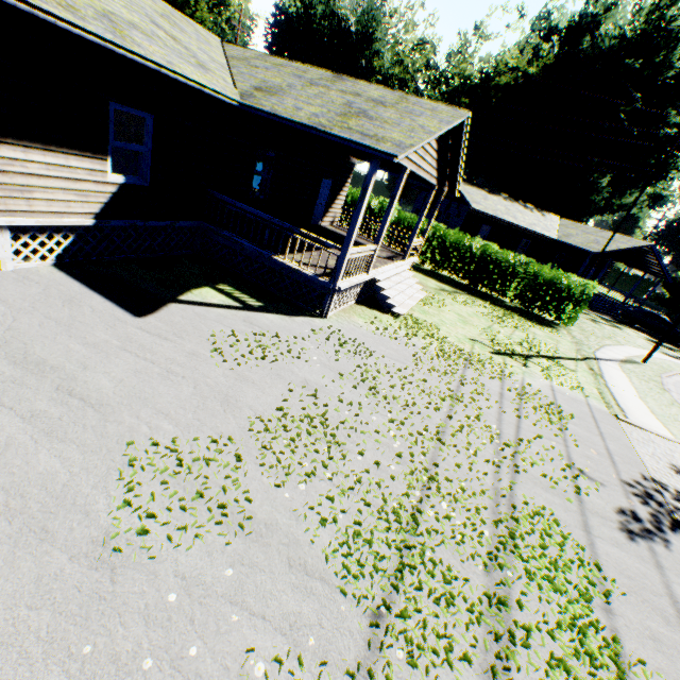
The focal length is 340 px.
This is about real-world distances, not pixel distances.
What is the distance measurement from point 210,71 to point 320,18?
2251 inches

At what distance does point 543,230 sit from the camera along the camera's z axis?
106 feet

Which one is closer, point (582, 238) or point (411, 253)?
point (411, 253)

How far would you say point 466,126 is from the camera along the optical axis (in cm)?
1180

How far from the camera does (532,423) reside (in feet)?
27.3

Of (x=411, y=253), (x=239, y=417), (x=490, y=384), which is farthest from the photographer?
(x=411, y=253)

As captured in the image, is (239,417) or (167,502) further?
(239,417)

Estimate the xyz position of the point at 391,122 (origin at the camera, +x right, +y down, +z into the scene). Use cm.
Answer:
(136, -573, 897)

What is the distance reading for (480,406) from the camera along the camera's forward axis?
8312mm

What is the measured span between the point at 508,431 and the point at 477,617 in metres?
4.56

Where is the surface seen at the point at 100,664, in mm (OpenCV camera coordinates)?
(-1877, 2543, 2664)

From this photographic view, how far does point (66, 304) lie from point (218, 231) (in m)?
4.90

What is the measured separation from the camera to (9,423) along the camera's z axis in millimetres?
4125

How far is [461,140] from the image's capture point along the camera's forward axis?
12.4 meters

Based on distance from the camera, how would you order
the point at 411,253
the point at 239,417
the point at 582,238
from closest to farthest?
the point at 239,417 → the point at 411,253 → the point at 582,238

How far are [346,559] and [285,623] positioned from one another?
0.96 metres

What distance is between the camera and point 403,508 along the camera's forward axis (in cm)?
484

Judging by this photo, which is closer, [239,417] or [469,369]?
[239,417]

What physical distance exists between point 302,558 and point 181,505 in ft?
4.94

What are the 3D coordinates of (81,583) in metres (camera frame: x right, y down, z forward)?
(-2.32, 2.19, 3.05)

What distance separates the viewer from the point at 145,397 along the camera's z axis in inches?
203

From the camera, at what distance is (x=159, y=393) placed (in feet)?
17.5

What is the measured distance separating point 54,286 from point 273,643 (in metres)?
7.56
